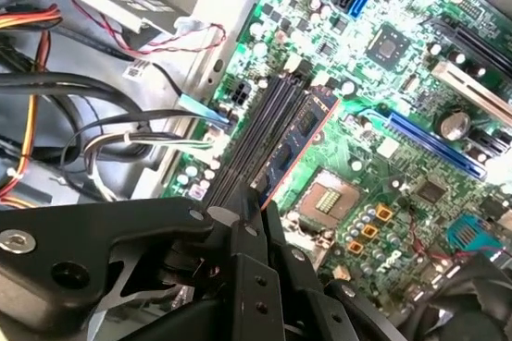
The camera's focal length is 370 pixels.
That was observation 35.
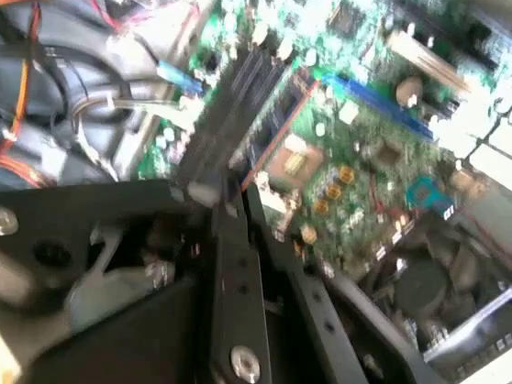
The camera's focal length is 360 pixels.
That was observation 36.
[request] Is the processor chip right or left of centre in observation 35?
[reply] Right.
